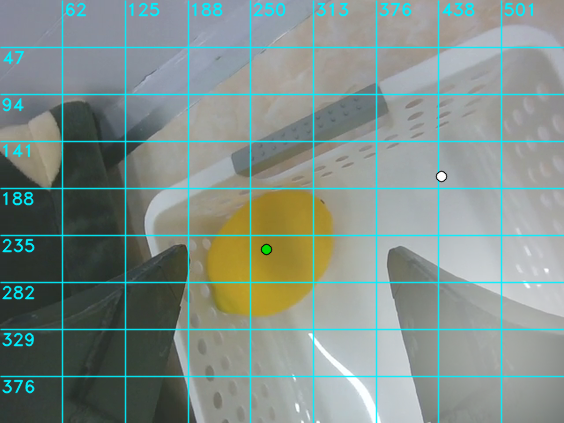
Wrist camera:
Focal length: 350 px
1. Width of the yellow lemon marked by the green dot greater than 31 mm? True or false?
True
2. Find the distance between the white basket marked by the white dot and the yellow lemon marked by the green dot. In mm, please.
Approx. 117 mm
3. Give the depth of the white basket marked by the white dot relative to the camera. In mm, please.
Approx. 214 mm
